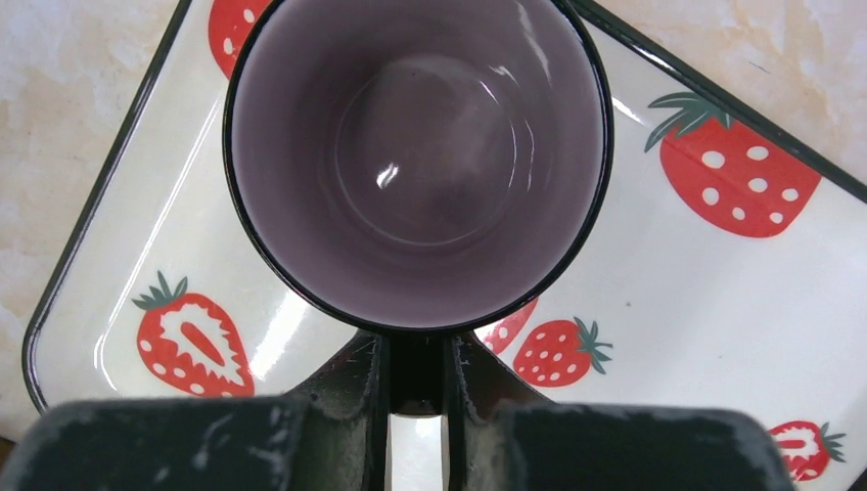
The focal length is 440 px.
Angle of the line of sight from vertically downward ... 10°
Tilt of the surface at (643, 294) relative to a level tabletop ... 0°
